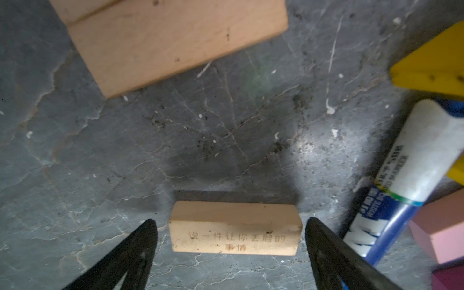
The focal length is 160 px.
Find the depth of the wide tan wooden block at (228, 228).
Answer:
~0.092 metres
